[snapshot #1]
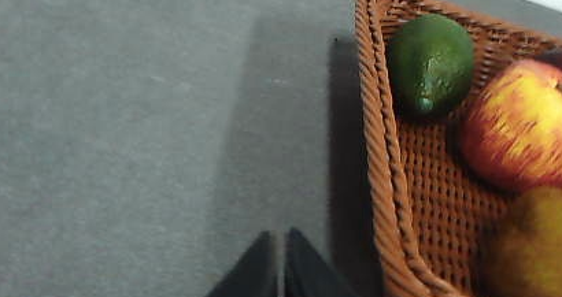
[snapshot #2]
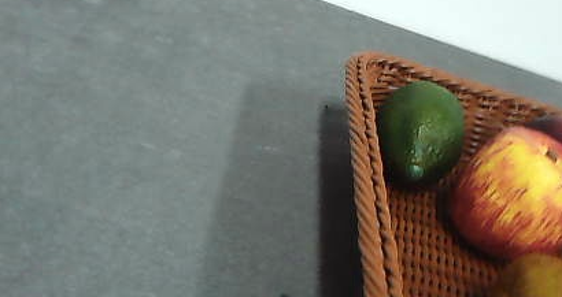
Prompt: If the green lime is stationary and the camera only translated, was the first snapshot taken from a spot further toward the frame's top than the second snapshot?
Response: no

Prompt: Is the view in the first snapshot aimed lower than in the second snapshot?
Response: yes

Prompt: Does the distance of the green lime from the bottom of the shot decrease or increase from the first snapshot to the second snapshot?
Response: decrease

